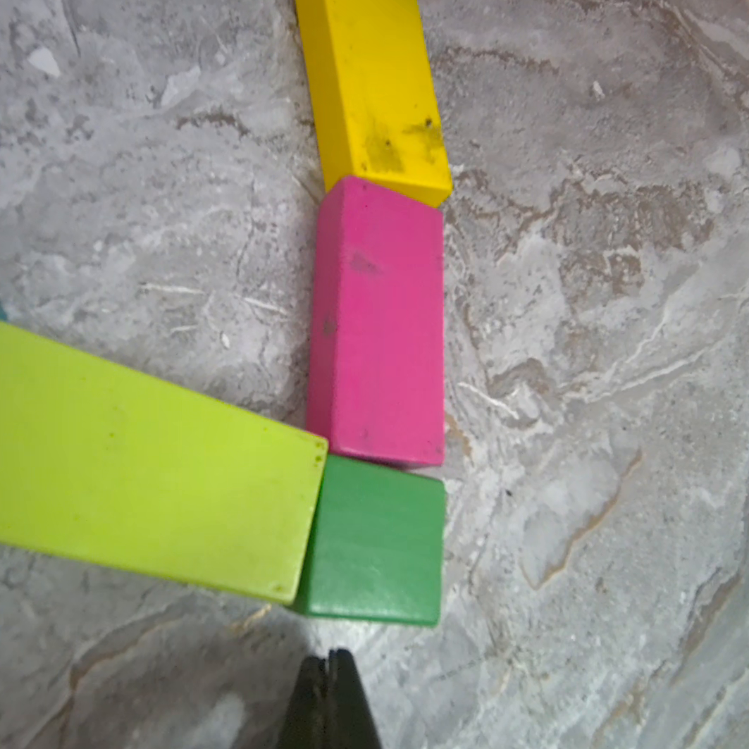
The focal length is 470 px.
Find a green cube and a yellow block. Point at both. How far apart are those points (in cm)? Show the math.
Green cube: at (373, 542), depth ≈ 9.3 cm
Yellow block: at (370, 74), depth ≈ 11.4 cm
Offset across the image ≈ 10.0 cm
Depth offset = 11.4 − 9.3 = 2.1 cm
Distance = √(offset across the image² + depth offset²) = √(10.0² + 2.1²) = 10.2 cm
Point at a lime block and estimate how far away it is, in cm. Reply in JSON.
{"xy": [116, 461], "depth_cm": 7.5}
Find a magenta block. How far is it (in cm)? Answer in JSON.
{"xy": [377, 322], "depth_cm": 10.3}
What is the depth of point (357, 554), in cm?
9.1
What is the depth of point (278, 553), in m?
0.08
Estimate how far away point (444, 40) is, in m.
0.15
